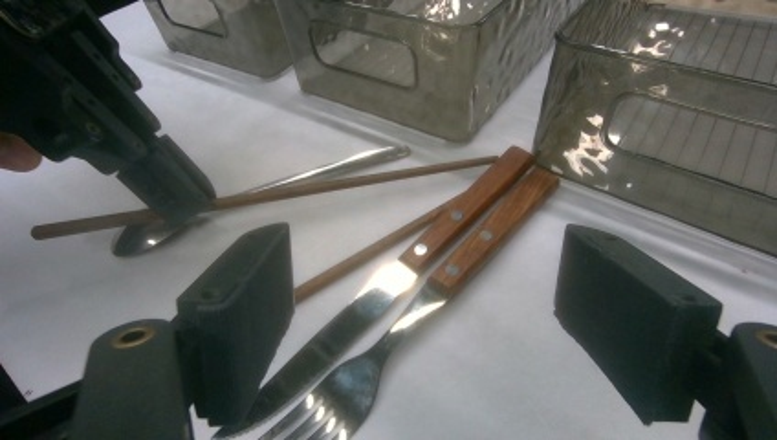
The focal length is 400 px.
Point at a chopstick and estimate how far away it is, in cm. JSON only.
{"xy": [138, 215], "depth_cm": 21.2}
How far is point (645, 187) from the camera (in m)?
0.195
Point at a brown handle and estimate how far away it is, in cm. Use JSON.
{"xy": [490, 235], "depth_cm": 19.2}
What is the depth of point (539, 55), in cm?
30.2
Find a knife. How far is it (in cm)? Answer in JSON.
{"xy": [394, 277], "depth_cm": 19.4}
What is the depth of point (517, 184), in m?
0.215
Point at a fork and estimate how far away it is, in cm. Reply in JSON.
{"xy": [330, 415], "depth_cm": 15.5}
